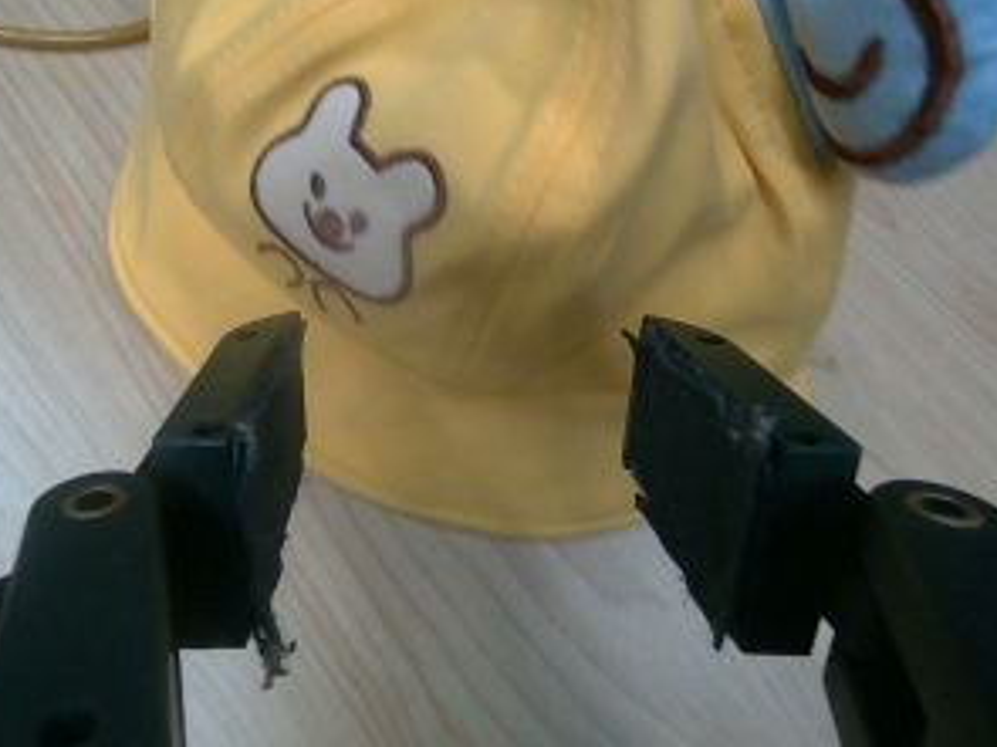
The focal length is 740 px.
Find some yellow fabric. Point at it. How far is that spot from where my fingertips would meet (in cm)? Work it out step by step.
Where the fingertips would meet: at (452, 383), depth ≈ 11.2 cm
Yellow fabric: at (586, 180), depth ≈ 12.7 cm
Ahead = object depth - fingertip depth = 12.7 - 11.2 = 1.5 cm
Right of the fingertips ≈ 2.4 cm
Down from the fingertips ≈ -3.4 cm
Total distance = sqrt(ahead^2 + right^2 + down^2) = sqrt(1.5^2 + 2.4^2 + (-3.4)^2) = 4.4 cm
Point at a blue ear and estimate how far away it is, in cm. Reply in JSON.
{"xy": [893, 11], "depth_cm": 11.9}
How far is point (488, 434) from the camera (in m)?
0.193
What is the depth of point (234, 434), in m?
0.074
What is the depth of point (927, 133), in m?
0.126
